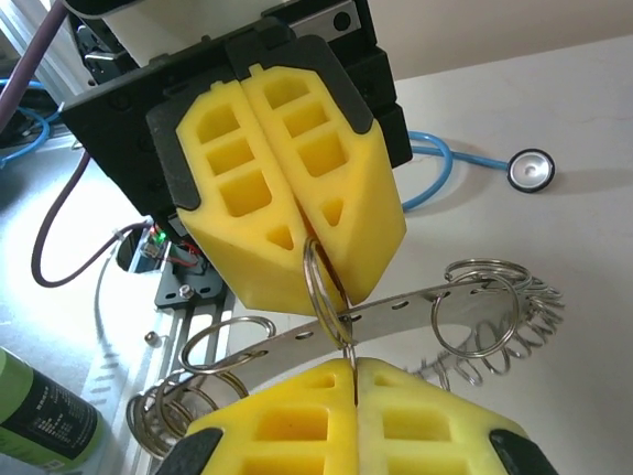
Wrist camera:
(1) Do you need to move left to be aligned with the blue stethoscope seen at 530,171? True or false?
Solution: False.
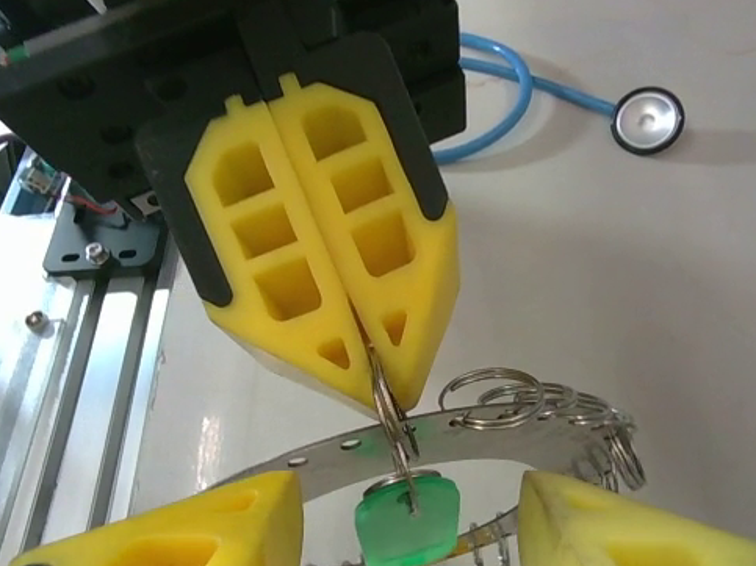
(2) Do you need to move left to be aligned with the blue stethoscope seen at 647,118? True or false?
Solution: False.
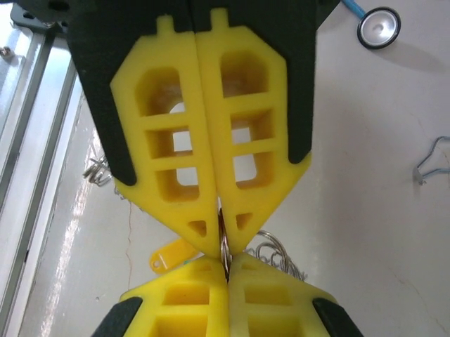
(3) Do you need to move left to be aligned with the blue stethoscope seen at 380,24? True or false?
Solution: False.
